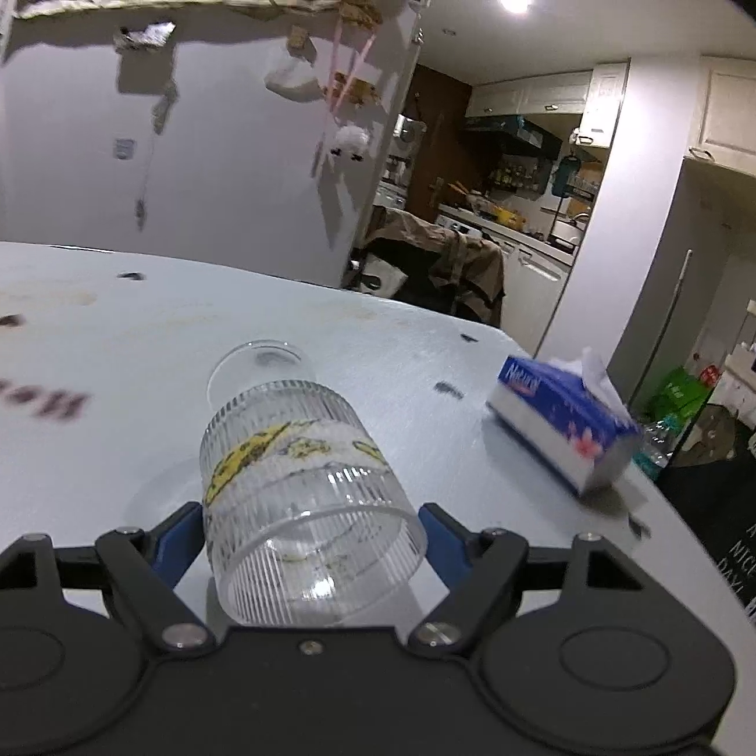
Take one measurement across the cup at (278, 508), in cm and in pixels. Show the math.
Physical span ~ 5.4 cm
Edges: (204, 523), (400, 484)
Span in the image = sqrt((400 - 204)**2 + (523 - 484)**2) = 200 px
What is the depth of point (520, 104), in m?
2.004
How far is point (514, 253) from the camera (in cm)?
203.5
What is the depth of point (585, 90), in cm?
143.0
